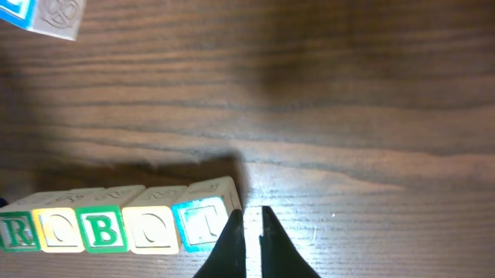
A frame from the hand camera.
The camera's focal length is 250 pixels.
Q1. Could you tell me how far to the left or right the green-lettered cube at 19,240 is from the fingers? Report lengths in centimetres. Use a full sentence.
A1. To line the gripper up with the green-lettered cube at 19,240, it needs to move 14.2 centimetres left.

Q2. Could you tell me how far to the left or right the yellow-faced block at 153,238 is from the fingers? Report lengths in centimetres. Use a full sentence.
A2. To line the gripper up with the yellow-faced block at 153,238, it needs to move 5.2 centimetres left.

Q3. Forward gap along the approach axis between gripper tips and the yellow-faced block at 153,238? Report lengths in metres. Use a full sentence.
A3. The forward distance from the fingertips along the approach axis to the yellow-faced block at 153,238 is 0.033 metres.

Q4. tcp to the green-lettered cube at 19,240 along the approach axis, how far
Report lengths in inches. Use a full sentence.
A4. The gripper's remaining advance to be level with the green-lettered cube at 19,240 is 1.7 inches.

